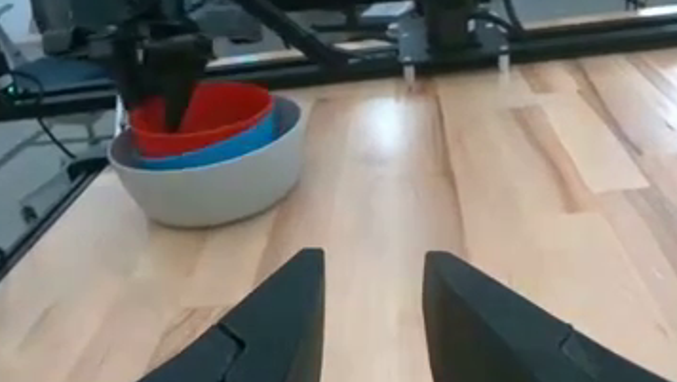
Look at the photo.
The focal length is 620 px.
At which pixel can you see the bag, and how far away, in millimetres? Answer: not in view
